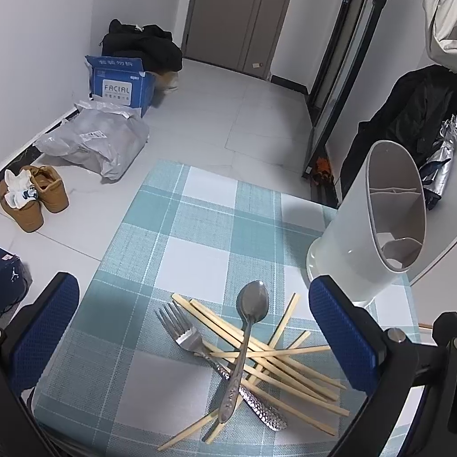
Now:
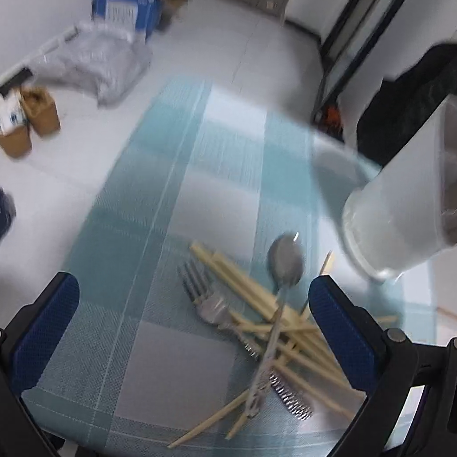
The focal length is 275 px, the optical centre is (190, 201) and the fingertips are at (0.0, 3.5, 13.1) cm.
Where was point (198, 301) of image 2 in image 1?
[179, 336]
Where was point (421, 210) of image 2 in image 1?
[365, 246]
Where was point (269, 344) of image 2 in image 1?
[236, 367]
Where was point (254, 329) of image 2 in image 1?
[225, 356]
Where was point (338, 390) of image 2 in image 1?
[310, 406]
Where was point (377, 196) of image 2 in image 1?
[331, 240]
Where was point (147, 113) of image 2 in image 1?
[137, 194]
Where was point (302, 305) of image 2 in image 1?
[269, 335]
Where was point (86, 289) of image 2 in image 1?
[93, 328]
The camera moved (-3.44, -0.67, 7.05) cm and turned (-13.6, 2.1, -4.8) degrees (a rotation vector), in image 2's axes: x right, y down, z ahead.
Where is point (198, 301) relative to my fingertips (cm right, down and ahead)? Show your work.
Match in image 1: (179, 336)
Lens distortion: too large to triangulate
Depth: about 19.8 cm
Right of the camera: about 0.6 cm
Down from the camera: about 7.5 cm
From the fingertips = (right, down, depth) - fingertips = (0.6, 7.5, 19.8) - (0.0, 3.5, 13.1) = (0.6, 4.0, 6.7) cm
Would the fingertips close on that exact spot? no
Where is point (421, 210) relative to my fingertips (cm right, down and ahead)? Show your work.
Match in image 1: (365, 246)
Lens distortion: too large to triangulate
Depth: about 16.3 cm
Right of the camera: about 18.7 cm
Down from the camera: about 0.7 cm
From the fingertips = (right, down, depth) - fingertips = (18.7, 0.7, 16.3) - (0.0, 3.5, 13.1) = (18.7, -2.8, 3.2) cm
Would the fingertips close on that exact spot? no
